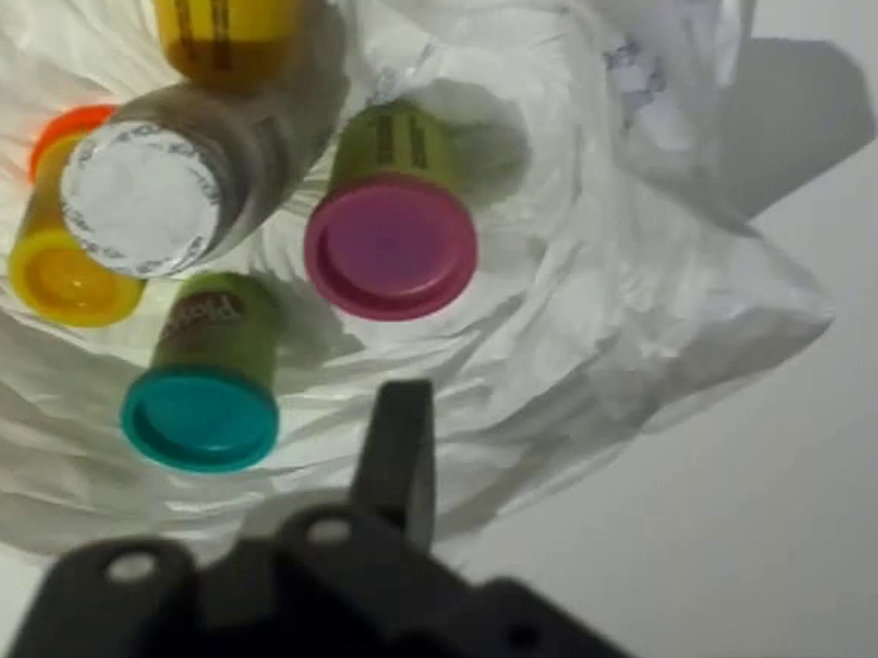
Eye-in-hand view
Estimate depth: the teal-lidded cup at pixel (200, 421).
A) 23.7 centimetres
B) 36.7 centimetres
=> B
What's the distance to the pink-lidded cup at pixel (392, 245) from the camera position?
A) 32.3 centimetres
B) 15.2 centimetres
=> A
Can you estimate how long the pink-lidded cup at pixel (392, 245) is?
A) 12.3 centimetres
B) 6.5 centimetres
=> B
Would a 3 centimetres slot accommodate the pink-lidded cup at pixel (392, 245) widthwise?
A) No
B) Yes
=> A
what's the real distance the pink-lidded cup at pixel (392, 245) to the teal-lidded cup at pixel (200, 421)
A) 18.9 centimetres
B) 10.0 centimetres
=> B
